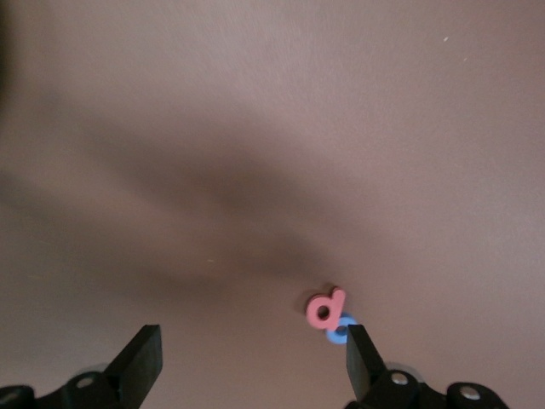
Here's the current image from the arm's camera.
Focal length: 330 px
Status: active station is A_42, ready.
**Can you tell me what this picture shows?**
Two black gripper fingers reach in over a plain pinkish-brown surface, where a pink letter-shaped piece and a blue piece lie close together near the right finger.

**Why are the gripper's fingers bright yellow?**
They aren't yellow; the gripper's fingers are black.

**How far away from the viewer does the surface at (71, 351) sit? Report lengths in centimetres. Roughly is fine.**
25 centimetres.

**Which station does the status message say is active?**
A_42

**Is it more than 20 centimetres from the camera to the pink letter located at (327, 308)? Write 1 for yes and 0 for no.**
1

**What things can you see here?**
A pink letter-shaped piece, a blue piece, and two black gripper fingers with screws.

